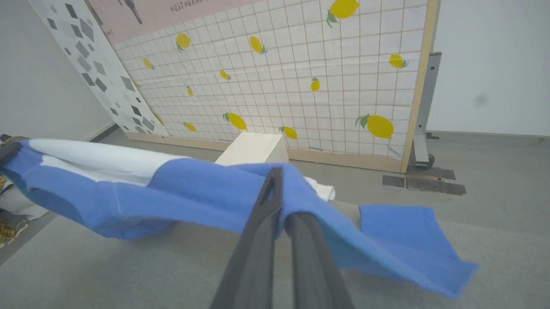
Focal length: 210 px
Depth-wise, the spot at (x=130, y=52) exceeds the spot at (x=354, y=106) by 0.28 m.
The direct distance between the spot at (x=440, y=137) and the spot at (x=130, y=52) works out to 1.41 m.
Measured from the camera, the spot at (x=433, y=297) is 0.21 m away.
